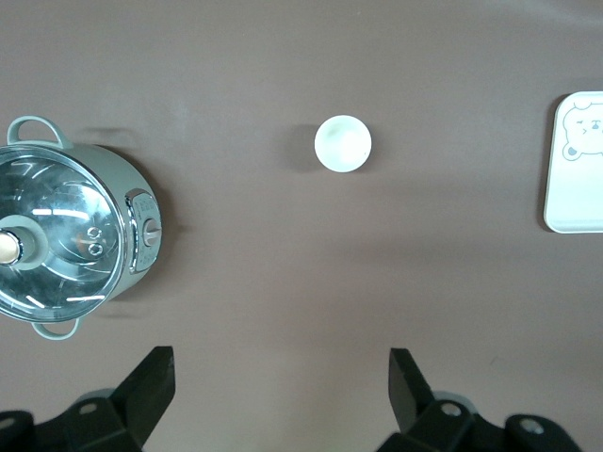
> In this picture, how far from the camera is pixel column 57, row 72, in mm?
Approximately 563 mm.
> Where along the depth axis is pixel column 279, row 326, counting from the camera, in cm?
Estimated at 64.4 cm.
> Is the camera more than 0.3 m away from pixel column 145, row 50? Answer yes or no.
Yes
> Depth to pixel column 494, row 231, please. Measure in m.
Looks like 0.607 m.
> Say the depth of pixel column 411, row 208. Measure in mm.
Depth: 601 mm.
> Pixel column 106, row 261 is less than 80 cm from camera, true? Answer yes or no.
Yes
